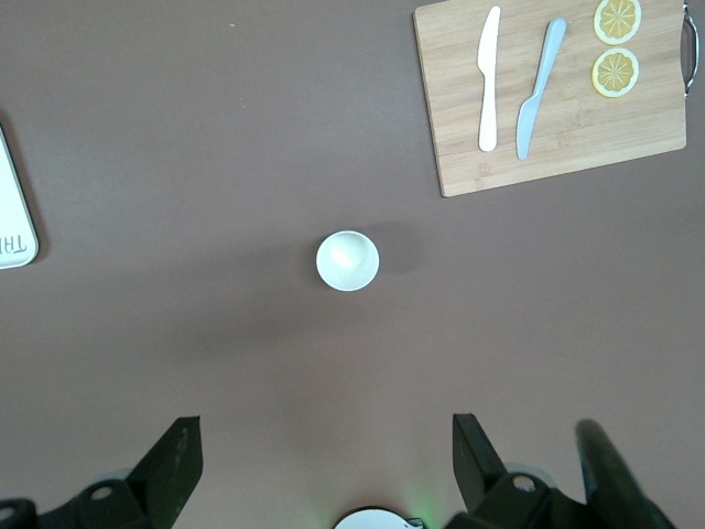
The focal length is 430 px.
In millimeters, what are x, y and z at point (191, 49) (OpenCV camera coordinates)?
(-213, -282, 548)

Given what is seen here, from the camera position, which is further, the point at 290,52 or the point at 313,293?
the point at 313,293

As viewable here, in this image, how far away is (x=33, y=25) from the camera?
0.54 metres

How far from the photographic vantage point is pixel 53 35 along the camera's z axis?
1.781 ft

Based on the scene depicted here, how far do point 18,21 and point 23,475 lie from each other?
67.4 cm

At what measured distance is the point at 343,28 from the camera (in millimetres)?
545

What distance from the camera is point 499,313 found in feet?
2.08

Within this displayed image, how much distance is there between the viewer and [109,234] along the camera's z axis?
0.60 meters

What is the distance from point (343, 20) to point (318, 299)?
1.230 feet

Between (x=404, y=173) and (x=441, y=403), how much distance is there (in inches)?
14.08

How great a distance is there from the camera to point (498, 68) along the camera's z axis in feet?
1.80

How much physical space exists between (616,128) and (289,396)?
604 millimetres

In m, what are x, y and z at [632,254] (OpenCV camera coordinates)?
(0.404, -0.018, 0.615)

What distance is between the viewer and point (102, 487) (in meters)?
0.10

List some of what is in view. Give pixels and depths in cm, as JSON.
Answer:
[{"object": "grey knife", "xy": [539, 89], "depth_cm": 55.3}, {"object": "bamboo cutting board", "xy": [556, 137], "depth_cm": 56.9}, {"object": "white knife", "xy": [487, 77], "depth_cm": 54.9}]

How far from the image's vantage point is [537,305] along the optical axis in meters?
0.63

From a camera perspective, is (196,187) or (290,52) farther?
(196,187)
